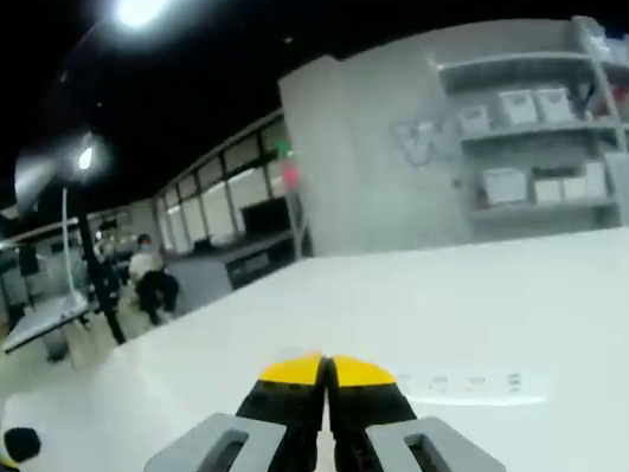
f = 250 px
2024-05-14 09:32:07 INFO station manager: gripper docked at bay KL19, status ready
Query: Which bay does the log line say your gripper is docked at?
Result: KL19
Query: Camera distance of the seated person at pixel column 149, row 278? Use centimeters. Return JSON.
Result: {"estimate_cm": 255}
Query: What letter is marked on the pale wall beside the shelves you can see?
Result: A grey W
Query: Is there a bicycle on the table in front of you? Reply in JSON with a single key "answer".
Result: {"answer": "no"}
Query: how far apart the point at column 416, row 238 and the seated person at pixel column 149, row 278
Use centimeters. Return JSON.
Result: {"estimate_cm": 321}
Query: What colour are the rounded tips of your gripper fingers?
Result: Yellow
